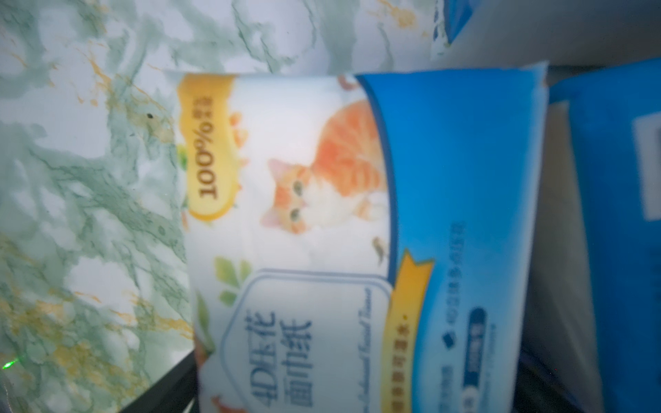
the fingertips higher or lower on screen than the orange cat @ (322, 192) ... Lower.
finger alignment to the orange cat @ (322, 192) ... Left 0.01 m / up 0.07 m.
